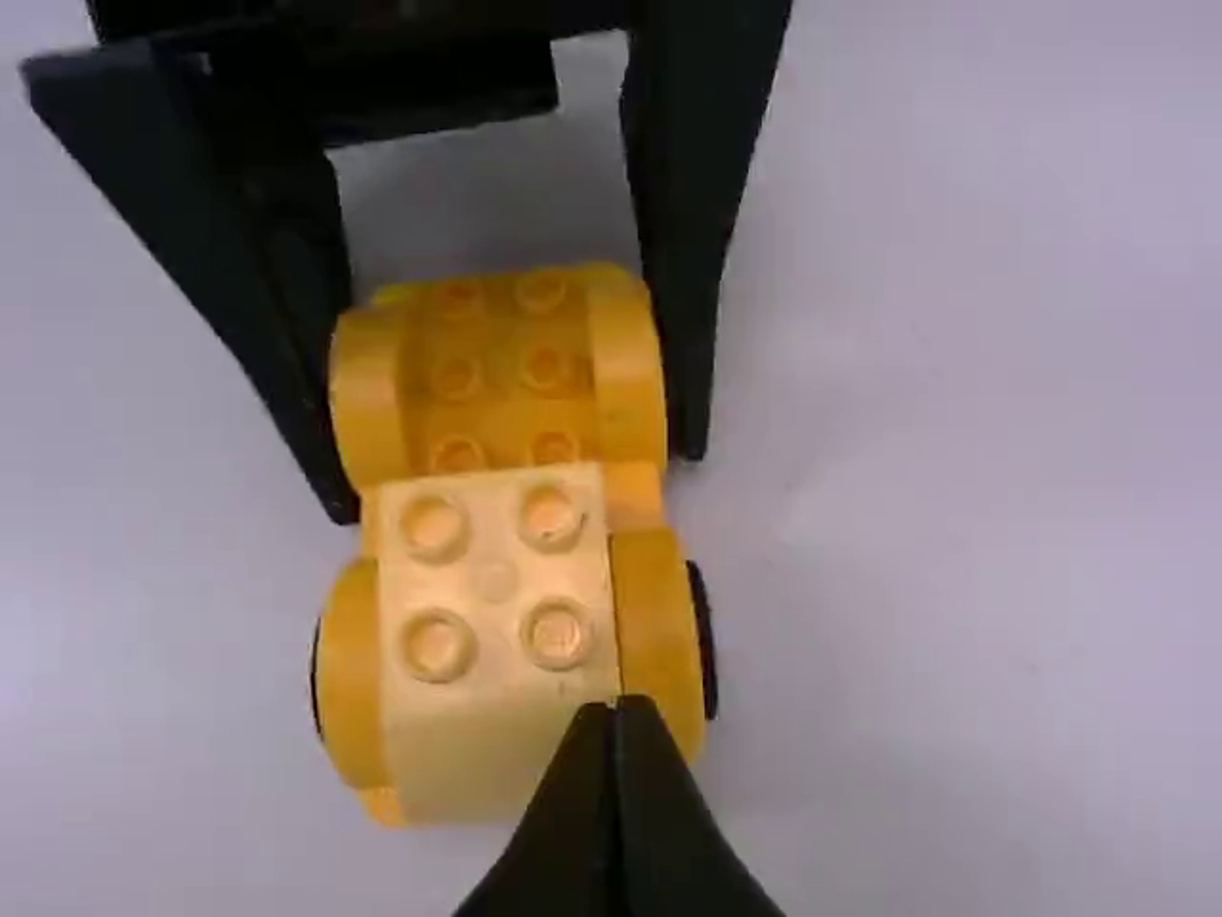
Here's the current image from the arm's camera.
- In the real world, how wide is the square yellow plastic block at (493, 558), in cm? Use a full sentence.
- Side to side, the width of the square yellow plastic block at (493, 558) is about 3.2 centimetres.
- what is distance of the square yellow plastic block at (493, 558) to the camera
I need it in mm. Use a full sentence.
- The estimated depth of the square yellow plastic block at (493, 558) from the camera is 106 millimetres.
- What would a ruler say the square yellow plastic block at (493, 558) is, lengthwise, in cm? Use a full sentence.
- From one end to the other, the square yellow plastic block at (493, 558) is roughly 5.0 centimetres.
